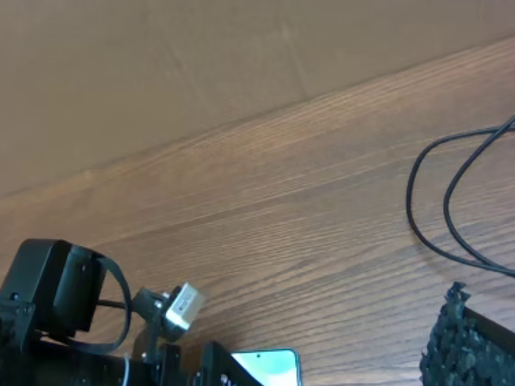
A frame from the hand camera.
gripper advance to level with the phone at (272, 367) = 23 centimetres.
lateral correction for the phone at (272, 367) = Right.
Image up/down needed from the gripper axis for the phone at (272, 367) = Down.
